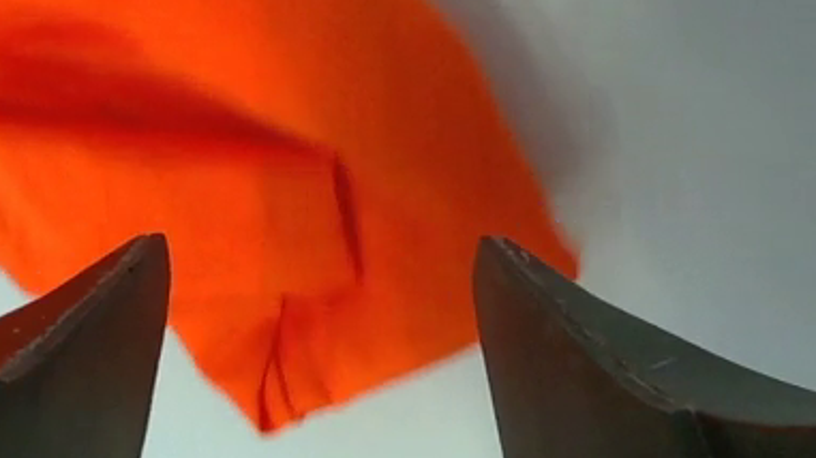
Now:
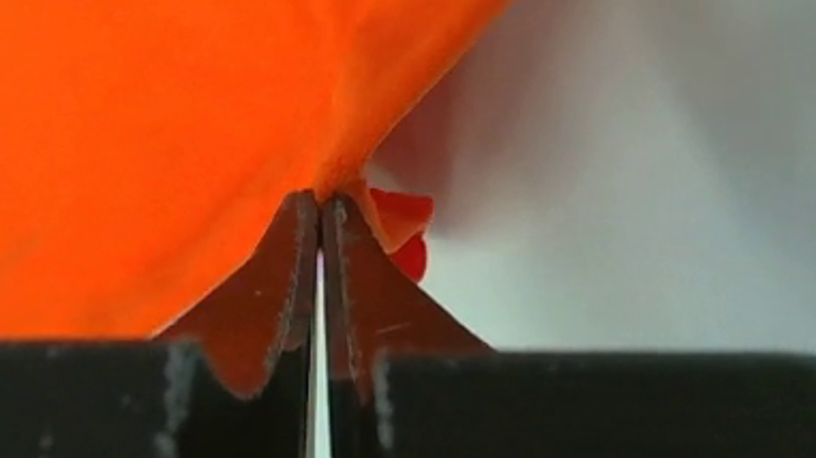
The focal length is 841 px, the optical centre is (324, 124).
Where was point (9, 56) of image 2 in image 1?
out of view
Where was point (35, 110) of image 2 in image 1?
out of view
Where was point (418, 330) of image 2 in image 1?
on the gripper
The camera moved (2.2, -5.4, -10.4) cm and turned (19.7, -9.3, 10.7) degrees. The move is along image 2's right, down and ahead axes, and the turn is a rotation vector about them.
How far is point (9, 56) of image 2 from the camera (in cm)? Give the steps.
Match in image 1: out of view, so can't triangulate
Depth by eye ≈ 44.0 cm
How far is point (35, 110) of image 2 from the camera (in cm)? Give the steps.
Match in image 1: out of view, so can't triangulate
Depth by eye ≈ 43.1 cm
